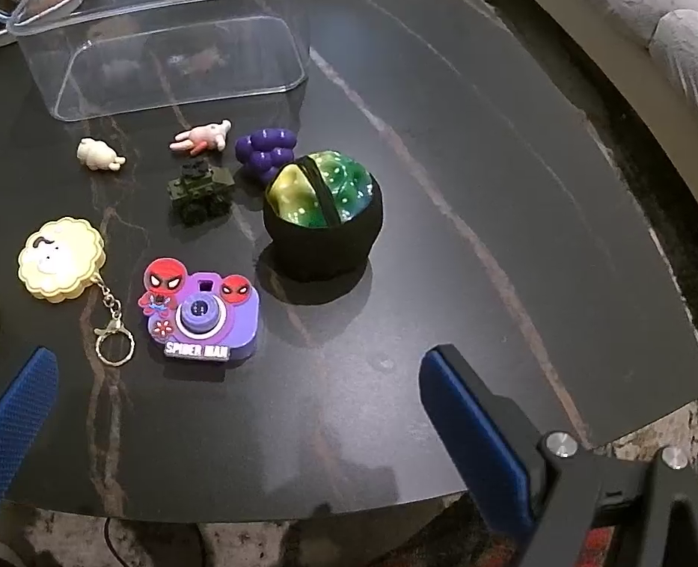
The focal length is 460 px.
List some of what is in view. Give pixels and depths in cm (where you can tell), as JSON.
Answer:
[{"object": "round sheep keychain", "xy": [62, 258], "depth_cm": 23.0}, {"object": "dark toy truck", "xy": [203, 191], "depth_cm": 25.4}, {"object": "clear plastic bin", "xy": [169, 32]}]

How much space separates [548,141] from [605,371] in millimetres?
192

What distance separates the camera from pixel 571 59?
1.128 meters

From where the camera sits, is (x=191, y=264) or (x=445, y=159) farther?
(x=445, y=159)

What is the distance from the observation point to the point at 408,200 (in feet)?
0.964

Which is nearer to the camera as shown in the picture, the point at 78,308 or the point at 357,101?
the point at 78,308

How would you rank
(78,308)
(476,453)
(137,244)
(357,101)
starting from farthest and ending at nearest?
(357,101) > (137,244) > (78,308) > (476,453)

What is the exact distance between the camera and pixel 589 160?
336 millimetres

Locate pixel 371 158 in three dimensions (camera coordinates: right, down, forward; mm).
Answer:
(17, -85, 310)

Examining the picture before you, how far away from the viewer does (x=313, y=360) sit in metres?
0.234

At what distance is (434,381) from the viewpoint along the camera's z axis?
0.373ft

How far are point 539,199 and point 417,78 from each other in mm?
150

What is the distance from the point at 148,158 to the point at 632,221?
369 millimetres

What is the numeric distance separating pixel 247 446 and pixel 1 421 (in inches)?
5.80

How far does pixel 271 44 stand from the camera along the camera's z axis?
0.299 meters

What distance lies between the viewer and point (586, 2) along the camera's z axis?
814 mm

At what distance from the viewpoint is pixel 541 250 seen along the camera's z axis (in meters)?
0.284

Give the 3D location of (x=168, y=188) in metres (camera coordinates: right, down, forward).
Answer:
(-0.108, -0.056, 0.257)
